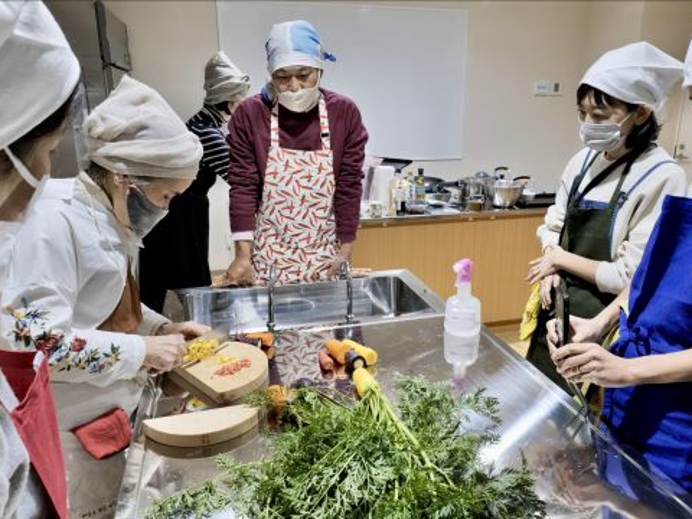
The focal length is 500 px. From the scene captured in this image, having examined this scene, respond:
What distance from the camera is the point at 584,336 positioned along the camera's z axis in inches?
46.4

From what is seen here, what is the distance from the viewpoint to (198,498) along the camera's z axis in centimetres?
78

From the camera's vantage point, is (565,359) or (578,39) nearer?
(565,359)

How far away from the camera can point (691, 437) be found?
0.93m

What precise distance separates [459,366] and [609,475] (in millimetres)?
426

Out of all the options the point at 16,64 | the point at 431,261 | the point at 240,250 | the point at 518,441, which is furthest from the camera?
the point at 431,261

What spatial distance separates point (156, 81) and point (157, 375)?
352 centimetres

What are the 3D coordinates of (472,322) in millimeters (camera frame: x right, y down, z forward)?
(323, 160, 1273)

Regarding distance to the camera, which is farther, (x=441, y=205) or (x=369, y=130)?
(x=369, y=130)

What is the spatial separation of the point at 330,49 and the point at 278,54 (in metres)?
2.73

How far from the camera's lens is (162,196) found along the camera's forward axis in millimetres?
1169

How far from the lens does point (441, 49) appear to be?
444 cm

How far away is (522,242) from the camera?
11.0 feet

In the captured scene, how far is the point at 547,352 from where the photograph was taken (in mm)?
1561

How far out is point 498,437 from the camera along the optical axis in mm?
952

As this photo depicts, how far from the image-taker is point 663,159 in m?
1.37

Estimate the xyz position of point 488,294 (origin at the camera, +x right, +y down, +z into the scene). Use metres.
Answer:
(0.98, 0.24, 3.42)

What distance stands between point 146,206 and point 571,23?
4771 millimetres

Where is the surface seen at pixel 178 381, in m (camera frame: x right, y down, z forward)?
(-0.38, 0.28, 1.16)

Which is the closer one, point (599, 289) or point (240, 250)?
point (599, 289)

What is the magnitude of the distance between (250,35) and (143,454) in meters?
3.84

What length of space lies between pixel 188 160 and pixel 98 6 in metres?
2.31

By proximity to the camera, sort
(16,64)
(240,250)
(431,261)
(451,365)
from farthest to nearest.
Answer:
(431,261) > (240,250) > (451,365) > (16,64)
